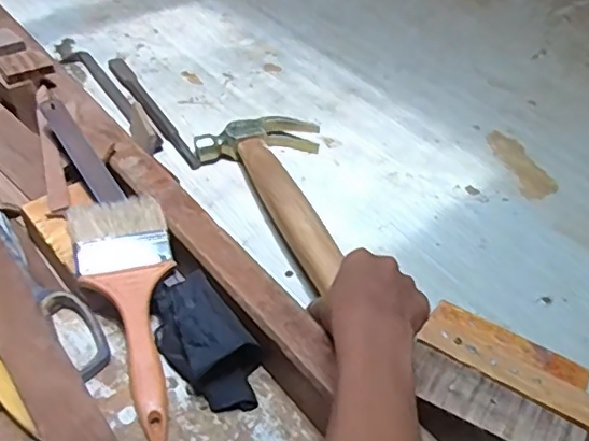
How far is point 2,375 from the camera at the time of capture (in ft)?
1.36

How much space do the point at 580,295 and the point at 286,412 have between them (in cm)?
27.3

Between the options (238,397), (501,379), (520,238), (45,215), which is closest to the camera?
(501,379)

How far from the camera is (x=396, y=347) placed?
13.11 inches

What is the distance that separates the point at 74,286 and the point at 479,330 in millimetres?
292

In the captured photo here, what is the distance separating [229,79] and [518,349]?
48.6 cm

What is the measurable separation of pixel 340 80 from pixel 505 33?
0.924ft

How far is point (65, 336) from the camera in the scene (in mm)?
456

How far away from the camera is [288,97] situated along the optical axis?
2.392ft

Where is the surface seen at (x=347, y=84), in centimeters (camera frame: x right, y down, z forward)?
(6.5, -16.8, 75.2)

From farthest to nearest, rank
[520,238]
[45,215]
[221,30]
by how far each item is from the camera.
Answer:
[221,30]
[520,238]
[45,215]

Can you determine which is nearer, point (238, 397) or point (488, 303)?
point (238, 397)

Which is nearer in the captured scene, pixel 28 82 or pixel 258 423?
pixel 258 423

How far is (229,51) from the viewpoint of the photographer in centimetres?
78.8

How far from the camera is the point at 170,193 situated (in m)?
0.51

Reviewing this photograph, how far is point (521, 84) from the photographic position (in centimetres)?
76.5

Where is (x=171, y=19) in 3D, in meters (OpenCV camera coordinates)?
(-0.171, -0.280, 0.856)

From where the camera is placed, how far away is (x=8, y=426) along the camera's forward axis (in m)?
0.40

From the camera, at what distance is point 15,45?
62.1 cm

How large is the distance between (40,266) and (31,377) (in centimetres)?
13.8

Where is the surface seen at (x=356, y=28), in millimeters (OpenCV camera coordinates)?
(90, -276, 876)

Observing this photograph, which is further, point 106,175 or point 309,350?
point 106,175

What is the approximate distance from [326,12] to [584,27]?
38.1 cm
